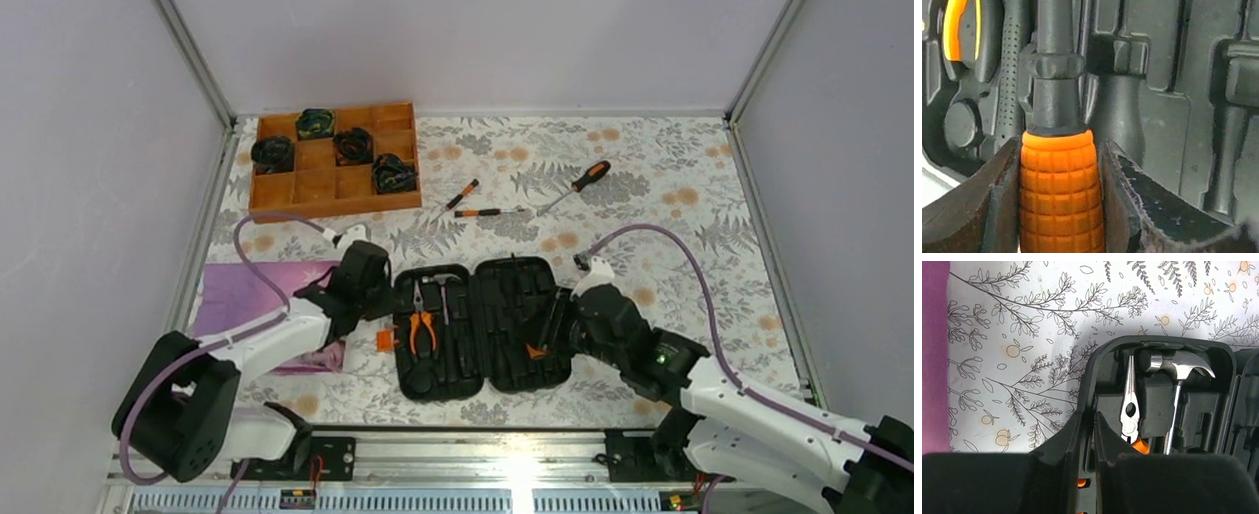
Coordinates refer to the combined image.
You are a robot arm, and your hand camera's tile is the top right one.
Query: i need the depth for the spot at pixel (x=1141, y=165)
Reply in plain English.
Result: That's 24.1cm.
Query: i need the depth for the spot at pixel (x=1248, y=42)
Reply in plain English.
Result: That's 19.2cm.
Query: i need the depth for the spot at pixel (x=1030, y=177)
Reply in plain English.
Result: That's 12.0cm.
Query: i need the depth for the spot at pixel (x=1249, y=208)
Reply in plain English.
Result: That's 19.8cm.
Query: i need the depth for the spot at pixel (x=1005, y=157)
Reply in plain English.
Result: That's 12.1cm.
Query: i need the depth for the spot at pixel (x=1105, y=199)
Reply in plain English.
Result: That's 10.5cm.
